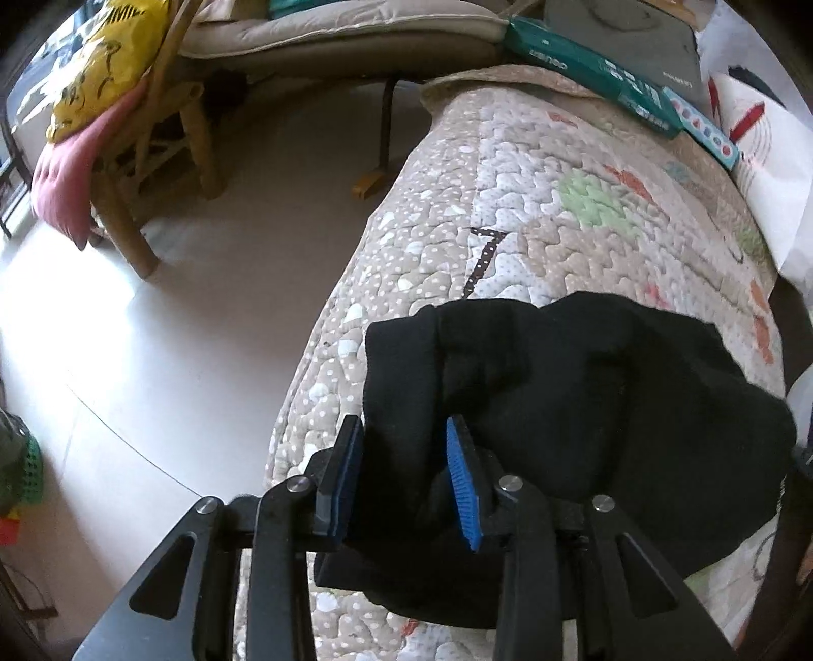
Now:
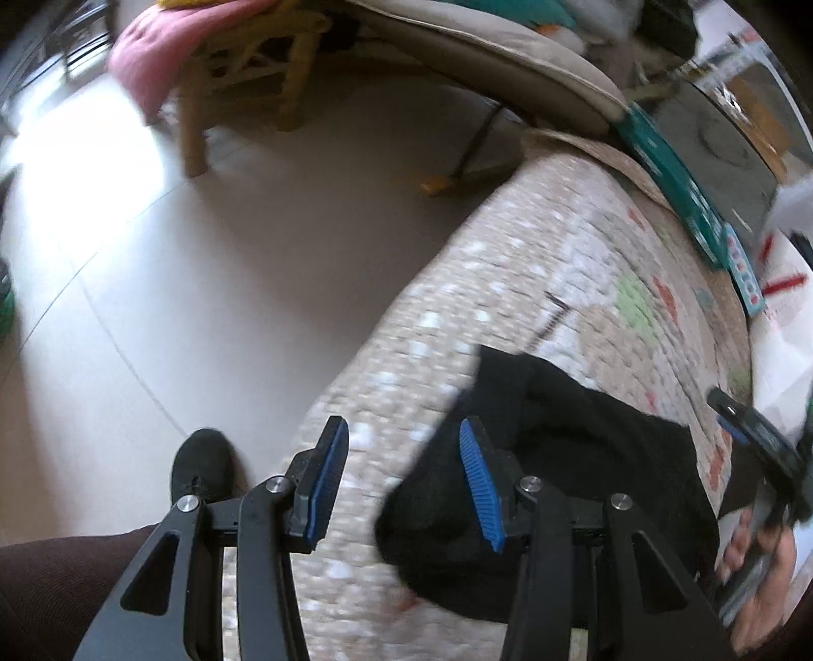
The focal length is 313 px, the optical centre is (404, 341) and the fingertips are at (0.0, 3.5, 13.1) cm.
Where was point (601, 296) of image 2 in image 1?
[543, 205]
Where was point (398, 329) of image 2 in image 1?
[324, 336]
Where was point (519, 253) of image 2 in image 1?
[431, 204]
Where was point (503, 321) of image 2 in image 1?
[427, 280]
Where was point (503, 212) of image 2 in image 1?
[411, 174]
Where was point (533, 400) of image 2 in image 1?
[455, 353]
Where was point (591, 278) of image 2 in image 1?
[524, 193]
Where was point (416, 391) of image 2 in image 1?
[349, 392]
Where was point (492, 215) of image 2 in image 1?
[401, 182]
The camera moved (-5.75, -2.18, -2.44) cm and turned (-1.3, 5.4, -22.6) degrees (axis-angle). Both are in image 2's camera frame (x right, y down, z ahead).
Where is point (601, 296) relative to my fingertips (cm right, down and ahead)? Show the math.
Match in image 1: (543, 205)
Lens distortion: too large to triangulate
Depth by eye ~ 23.5 cm
Right of the camera ~ 17.5 cm
Down from the camera ~ -4.0 cm
From the fingertips = (right, down, depth) - fingertips = (17.5, -4.0, 23.5) - (0.0, 3.5, 13.1) = (17.5, -7.5, 10.4) cm
Between the fingers? no
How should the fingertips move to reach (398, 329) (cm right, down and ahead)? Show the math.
Match in image 1: (324, 336)
Lens distortion: small
With the camera's turn undone = (324, 336) rotated by (1.3, -5.4, 22.6) degrees = (302, 292)
Parallax in x = 302 - 398 = -96 px
Pixels from centre = 302 - 404 = -102 px
Depth = (focal length * move right - pixels from centre * move ahead) / parallax = (313 * (-5.75) - (-102) * (-2.44)) / (-96) = (-1799.75 - 248.88) / (-96) = -2048.63 / (-96) = 21.3 cm
Right of the camera = (x - centre x) * depth / focal length = (398 - 404) * 21.3 / 313 = -0.4 cm
Down from the camera = (y - centre y) * depth / focal length = (329 - 341) * 21.3 / 313 = -0.8 cm
From the fingertips = (right, down, depth) - fingertips = (-0.4, -0.8, 21.3) - (0.0, 3.5, 13.1) = (-0.4, -4.3, 8.2) cm
Between the fingers? no
